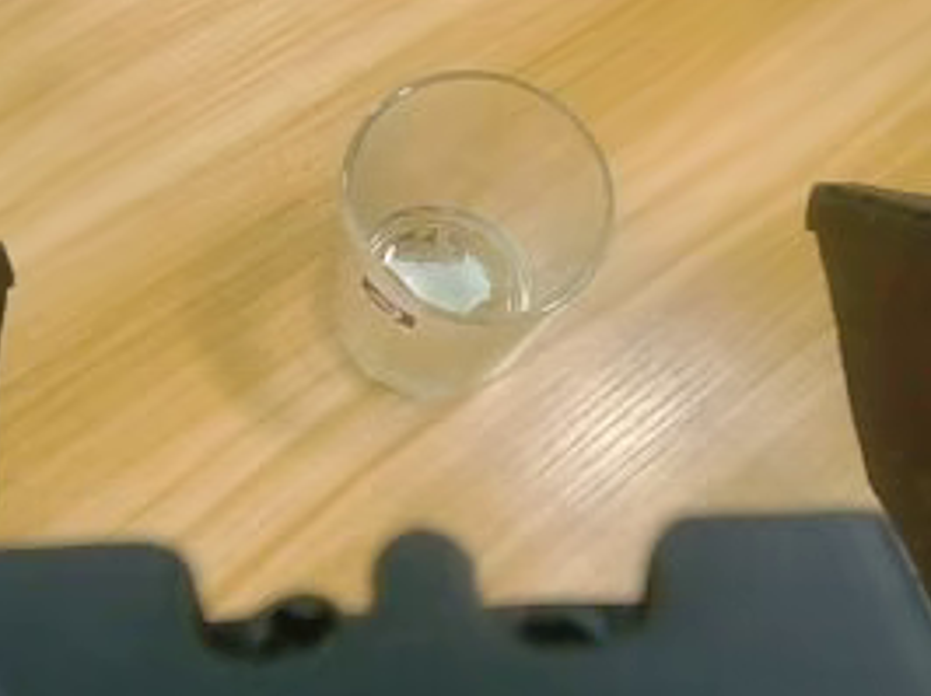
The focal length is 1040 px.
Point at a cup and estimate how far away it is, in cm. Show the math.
Position in the image: (477, 183)
Endpoints: (476, 75), (476, 382)
Apparent span = 382 - 75 = 307 px
Actual span ≈ 9.1 cm
Depth = focal length * actual span / apparent span = 1040 * 9.1 / 307 = 30.8 cm
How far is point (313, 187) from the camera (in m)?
0.353
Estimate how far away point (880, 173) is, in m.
0.383
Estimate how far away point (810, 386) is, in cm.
35.2
